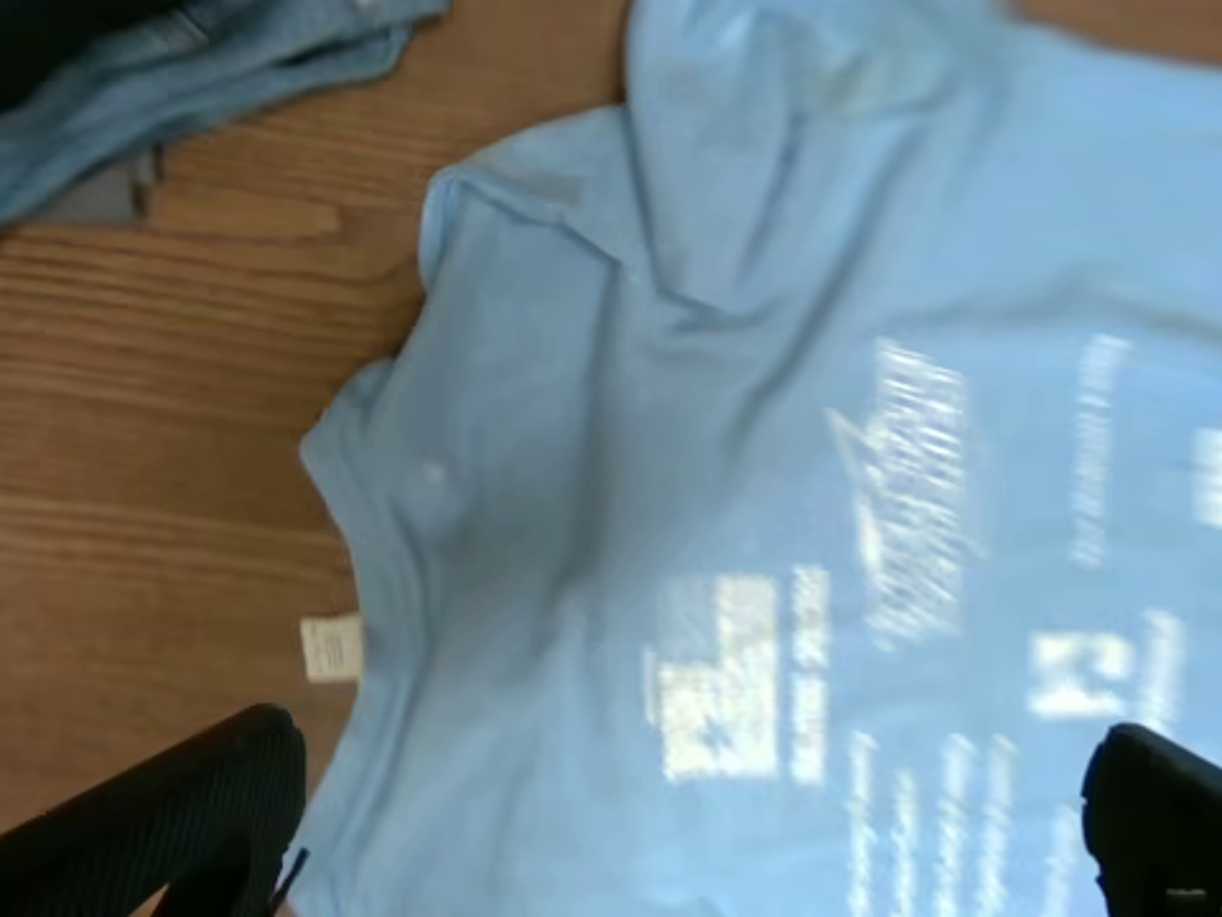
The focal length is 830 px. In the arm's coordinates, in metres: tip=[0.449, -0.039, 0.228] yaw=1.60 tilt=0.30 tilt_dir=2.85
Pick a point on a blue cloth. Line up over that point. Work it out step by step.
Blue cloth: at (927, 434)
Going straight down, the gripper lands at: (641, 445)
Offset right in the image ≈ 0.114 m
Offset up in the image ≈ 0.005 m
Image right, in the arm's axes = (cos(yaw), sin(yaw)) = (cos(1.60), sin(1.60)) = (-0.029, 1.000)
Image up, in the arm's axes = (-sin(yaw), cos(yaw)) = (-1.000, -0.029)
Move = offset right × image right + offset up × image up = 0.114 × (-0.029, 1.000) + 0.005 × (-1.000, -0.029) = (-0.008, 0.114) m
Target = tip + move = (0.449, -0.039) + (-0.008, 0.114) = (0.441, 0.075) m
Length of the move = √((-0.008)² + 0.114²) = 0.114 m
Lined up already (within 0.02 m)? 0.114 ≥ 0.02, so no
